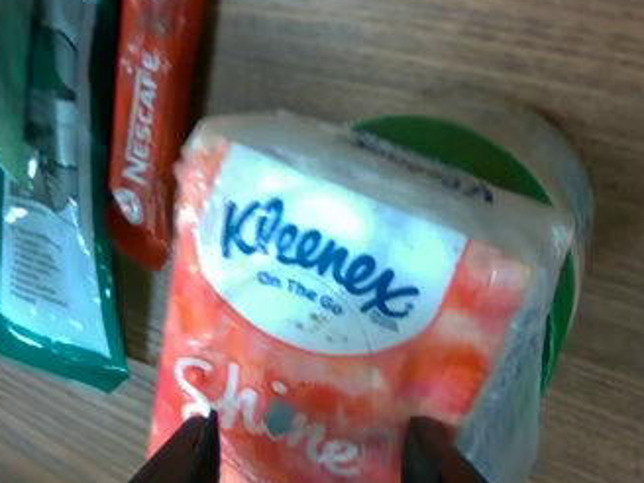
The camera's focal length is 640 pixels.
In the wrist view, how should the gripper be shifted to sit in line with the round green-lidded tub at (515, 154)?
3.9 cm to the right / 3.1 cm up

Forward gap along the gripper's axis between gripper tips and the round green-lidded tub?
4.4 cm

